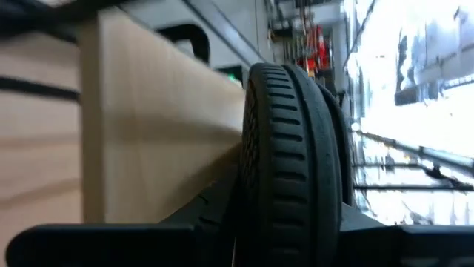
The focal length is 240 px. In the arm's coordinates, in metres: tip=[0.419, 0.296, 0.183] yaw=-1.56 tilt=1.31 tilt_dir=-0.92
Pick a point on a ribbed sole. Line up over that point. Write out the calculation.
Ribbed sole: at (288, 148)
Where the gripper would land: (172, 180)
Offset right in the image ≈ -0.046 m (measured in the arm's xy plane; from this camera angle, the point appears right of the landing spot)
Offset up in the image ≈ 0.002 m
Image right, in the arm's axes = (cos(yaw), sin(yaw)) = (cos(-1.56), sin(-1.56)) = (0.011, -1.000)
Image up, in the arm's axes = (-sin(yaw), cos(yaw)) = (1.000, 0.011)
Move = offset right × image right + offset up × image up = -0.046 × (0.011, -1.000) + 0.002 × (1.000, 0.011) = (0.001, 0.046) m
Goal = tip + move = (0.419, 0.296) + (0.001, 0.046) = (0.420, 0.342) m
Distance to move = √(0.001² + 0.046²) = 0.046 m
Lined up already (within 0.02 m)? 0.046 ≥ 0.02, so no
